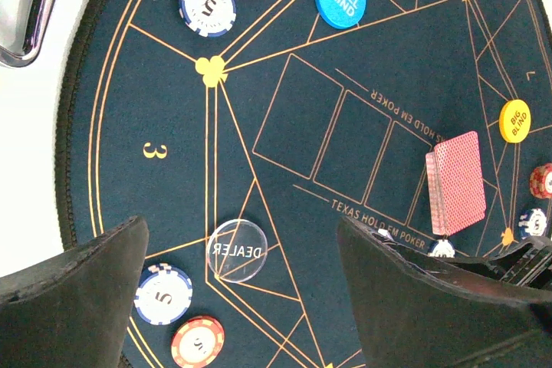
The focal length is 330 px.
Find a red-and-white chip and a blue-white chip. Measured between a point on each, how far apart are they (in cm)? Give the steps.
Red-and-white chip: at (197, 343), depth ≈ 25.2 cm
Blue-white chip: at (208, 15), depth ≈ 23.2 cm
Gap in the image plane ≈ 24.1 cm
Depth gap = 25.2 - 23.2 = 2.0 cm
Distance = √(gap in the image plane² + depth gap²) = √(24.1² + 2.0²) = 24.2 cm
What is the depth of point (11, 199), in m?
0.21
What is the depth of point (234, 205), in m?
0.26
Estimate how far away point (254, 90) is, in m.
0.26
